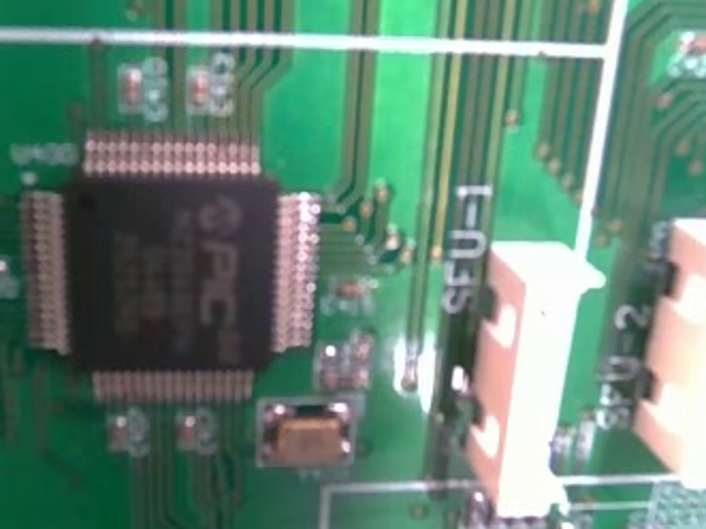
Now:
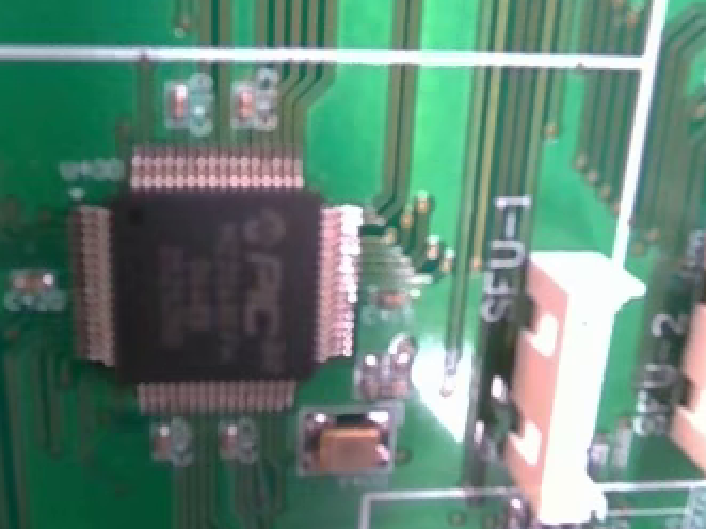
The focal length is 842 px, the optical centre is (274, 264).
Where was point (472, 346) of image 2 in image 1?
[433, 337]
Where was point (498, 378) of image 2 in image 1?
[459, 370]
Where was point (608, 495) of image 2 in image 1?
[570, 489]
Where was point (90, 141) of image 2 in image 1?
[42, 126]
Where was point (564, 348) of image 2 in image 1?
[521, 340]
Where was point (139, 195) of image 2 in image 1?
[93, 180]
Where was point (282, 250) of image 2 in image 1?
[238, 238]
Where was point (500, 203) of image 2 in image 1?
[460, 192]
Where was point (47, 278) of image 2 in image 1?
[0, 264]
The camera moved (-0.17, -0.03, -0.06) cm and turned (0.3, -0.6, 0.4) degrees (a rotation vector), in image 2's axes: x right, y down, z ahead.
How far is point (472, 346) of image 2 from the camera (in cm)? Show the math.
In image 1: (433, 337)
Lens distortion: small
With the camera's turn undone = (433, 337) rotated by (-0.3, 0.6, -0.4) degrees = (443, 340)
Disparity in x = 443 - 472 = -29 px
Pixels from centre = 443 - 274 = 169 px
Depth = (focal length * move right - pixels from centre * move ahead) / disparity = (842 * (-0.17) - 169 * (-0.06)) / (-29) = (-143.14 - (-10.14)) / (-29) = -133 / (-29) = 4.6 cm
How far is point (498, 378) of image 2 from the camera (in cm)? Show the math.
In image 1: (459, 370)
Lens distortion: small
With the camera's turn undone = (459, 370) rotated by (-0.3, 0.6, -0.4) degrees = (469, 373)
Disparity in x = 469 - 498 = -29 px
Pixels from centre = 469 - 274 = 195 px
Depth = (focal length * move right - pixels from centre * move ahead) / disparity = (842 * (-0.17) - 195 * (-0.06)) / (-29) = (-143.14 - (-11.7)) / (-29) = -131.44 / (-29) = 4.5 cm
